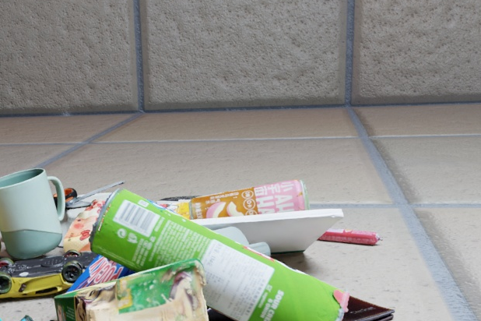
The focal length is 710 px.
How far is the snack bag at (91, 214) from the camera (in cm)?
100.3
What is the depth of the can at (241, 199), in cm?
90.5
